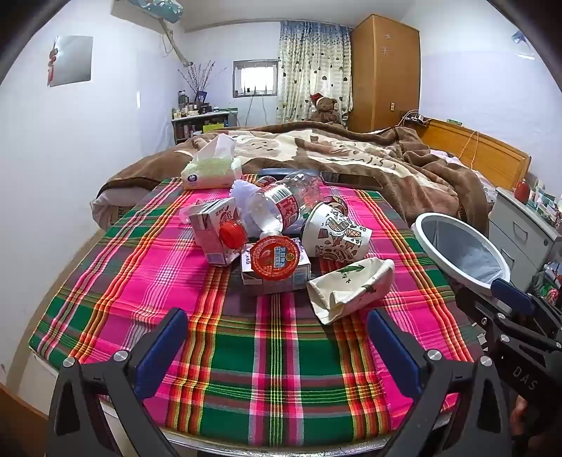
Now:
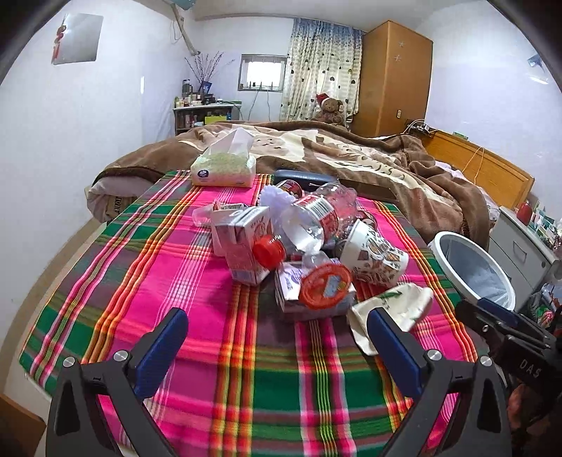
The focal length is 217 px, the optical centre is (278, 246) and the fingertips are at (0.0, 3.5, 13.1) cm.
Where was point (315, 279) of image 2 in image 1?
[262, 250]
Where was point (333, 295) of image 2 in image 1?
[283, 266]
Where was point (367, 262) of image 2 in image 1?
[327, 240]
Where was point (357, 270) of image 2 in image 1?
[320, 248]
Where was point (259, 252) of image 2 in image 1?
[223, 235]
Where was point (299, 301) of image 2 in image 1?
[254, 273]
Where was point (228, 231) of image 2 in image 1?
[198, 220]
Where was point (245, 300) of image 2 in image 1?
[217, 279]
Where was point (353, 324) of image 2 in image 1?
[313, 297]
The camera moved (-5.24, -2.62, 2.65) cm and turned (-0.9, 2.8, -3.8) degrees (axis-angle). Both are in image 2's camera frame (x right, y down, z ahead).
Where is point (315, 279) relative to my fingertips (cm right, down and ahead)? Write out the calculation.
In image 1: (262, 250)
Lens distortion: small
With the camera's turn undone = (262, 250) rotated by (0.9, -2.8, 3.8) degrees = (251, 245)
Disparity in x = 251 - 315 = -64 px
Pixels from centre = 251 - 278 = -27 px
Depth = (focal length * move right - pixels from centre * move ahead) / disparity = (217 * (-5.24) - (-27) * 2.65) / (-64) = (-1137.08 - (-71.55)) / (-64) = -1065.53 / (-64) = 16.6 cm
Right of the camera = (x - centre x) * depth / focal length = (315 - 278) * 16.6 / 217 = 2.8 cm
Down from the camera = (y - centre y) * depth / focal length = (279 - 246) * 16.6 / 217 = 2.5 cm
From the fingertips = (right, down, depth) - fingertips = (2.8, 2.5, 16.6) - (0.0, 3.5, 13.1) = (2.8, -1.0, 3.5) cm
Between the fingers? no
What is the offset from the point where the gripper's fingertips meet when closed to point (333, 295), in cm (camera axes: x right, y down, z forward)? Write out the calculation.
In image 1: (283, 266)
Lens distortion: small
With the camera's turn undone = (283, 266) rotated by (0.9, -2.8, 3.8) degrees = (271, 263)
Disparity in x = 271 - 333 = -62 px
Pixels from centre = 271 - 278 = -7 px
Depth = (focal length * move right - pixels from centre * move ahead) / disparity = (217 * (-5.24) - (-7) * 2.65) / (-62) = (-1137.08 - (-18.55)) / (-62) = -1118.53 / (-62) = 18.0 cm
Right of the camera ~ 4.8 cm
Down from the camera ~ 4.2 cm
From the fingertips = (right, down, depth) - fingertips = (4.8, 4.2, 18.0) - (0.0, 3.5, 13.1) = (4.8, 0.7, 4.9) cm
Between the fingers? no
